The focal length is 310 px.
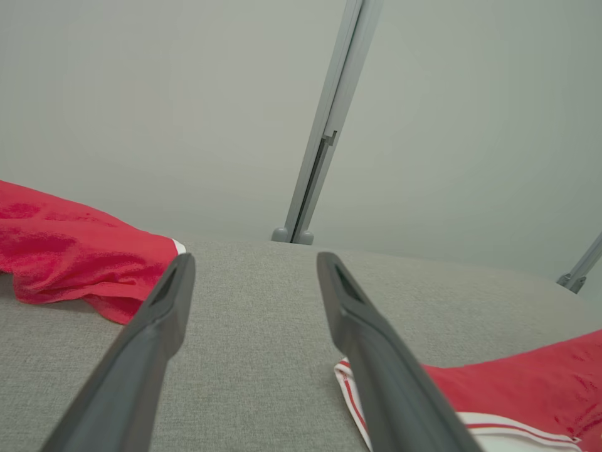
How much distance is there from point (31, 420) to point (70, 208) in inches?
7.79

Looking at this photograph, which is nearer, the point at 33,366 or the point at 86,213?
the point at 33,366

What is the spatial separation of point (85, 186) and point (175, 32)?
37.5 cm

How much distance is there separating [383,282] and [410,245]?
0.533m

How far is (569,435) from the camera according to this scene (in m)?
0.252

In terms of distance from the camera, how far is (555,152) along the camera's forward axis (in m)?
0.893

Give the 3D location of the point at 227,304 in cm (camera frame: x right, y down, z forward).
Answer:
(-7.5, 8.0, 30.7)

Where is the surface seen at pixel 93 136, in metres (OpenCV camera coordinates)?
(-0.428, -0.188, 0.595)

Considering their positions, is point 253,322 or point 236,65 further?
point 236,65

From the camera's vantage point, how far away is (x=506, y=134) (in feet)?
2.742

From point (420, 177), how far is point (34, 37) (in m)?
0.883

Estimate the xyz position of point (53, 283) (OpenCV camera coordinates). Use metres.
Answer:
(-0.206, 0.048, 0.231)

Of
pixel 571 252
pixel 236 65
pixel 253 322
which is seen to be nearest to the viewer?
pixel 253 322

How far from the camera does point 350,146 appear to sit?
2.482ft

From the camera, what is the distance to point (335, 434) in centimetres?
22.0

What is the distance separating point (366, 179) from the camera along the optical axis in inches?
31.76

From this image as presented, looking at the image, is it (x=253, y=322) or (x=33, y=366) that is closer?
(x=33, y=366)

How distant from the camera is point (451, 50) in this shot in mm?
711

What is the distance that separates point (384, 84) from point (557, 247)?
32.73 inches

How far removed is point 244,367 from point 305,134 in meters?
0.577

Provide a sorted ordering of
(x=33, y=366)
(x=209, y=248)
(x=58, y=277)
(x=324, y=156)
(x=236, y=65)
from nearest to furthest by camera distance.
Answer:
(x=33, y=366), (x=58, y=277), (x=209, y=248), (x=236, y=65), (x=324, y=156)

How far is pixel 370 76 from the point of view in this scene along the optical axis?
69.6 centimetres

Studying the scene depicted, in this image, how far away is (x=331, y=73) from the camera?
674mm
